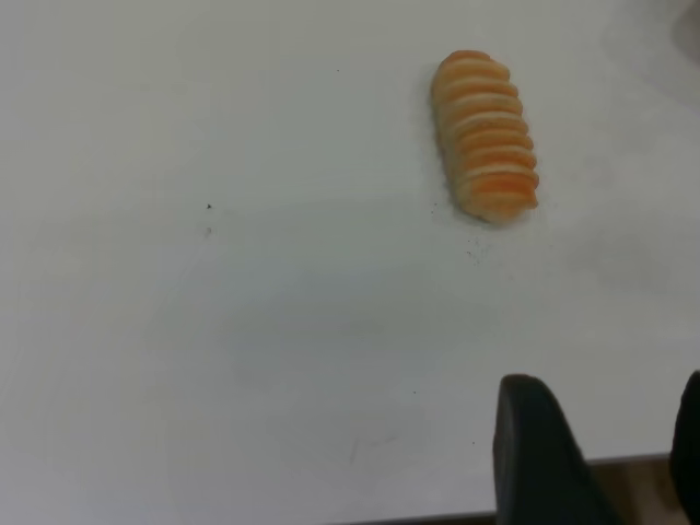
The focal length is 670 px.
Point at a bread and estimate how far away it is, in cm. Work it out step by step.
Position in the image: (485, 141)
Edges: (441, 148), (526, 125)
Size in pixels = sqrt((526 - 441)**2 + (148 - 125)**2) = 88 px
Physical size ~ 6.4 cm
Depth = focal length * physical size / size in pixels = 670 * 6.4 / 88 = 48.7 cm
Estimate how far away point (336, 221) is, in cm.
49.5
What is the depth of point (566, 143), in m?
0.532
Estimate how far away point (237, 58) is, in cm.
56.3
